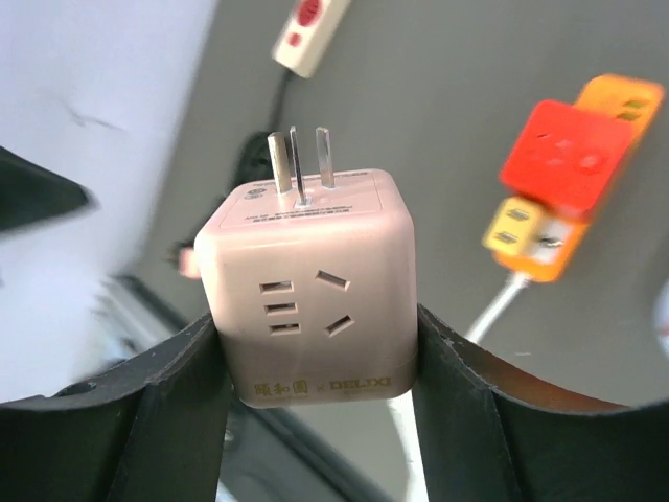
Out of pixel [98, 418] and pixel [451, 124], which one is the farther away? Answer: pixel [451, 124]
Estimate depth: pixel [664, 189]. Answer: 30.0 cm
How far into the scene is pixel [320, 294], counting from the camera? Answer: 10.4 cm
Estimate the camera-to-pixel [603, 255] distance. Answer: 31.9 cm
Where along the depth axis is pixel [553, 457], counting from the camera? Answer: 5.3 cm
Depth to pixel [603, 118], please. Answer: 24.8 cm
